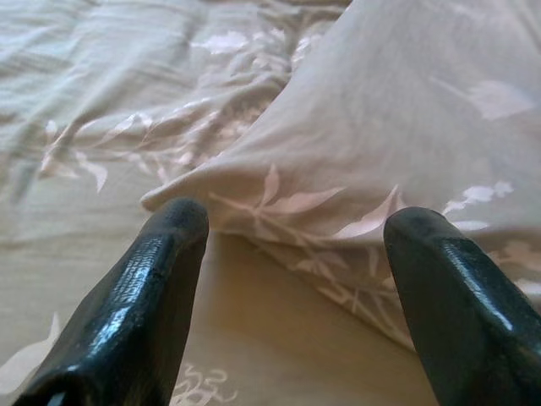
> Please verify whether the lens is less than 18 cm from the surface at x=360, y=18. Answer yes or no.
No
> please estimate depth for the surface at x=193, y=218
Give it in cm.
I'd estimate 8.8 cm.
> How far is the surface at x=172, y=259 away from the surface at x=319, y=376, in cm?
22.7 cm
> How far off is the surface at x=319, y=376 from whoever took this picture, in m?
About 0.254 m.
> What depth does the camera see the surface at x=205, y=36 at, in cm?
Looks like 45.0 cm.
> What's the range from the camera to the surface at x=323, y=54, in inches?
Depth: 12.9 in.
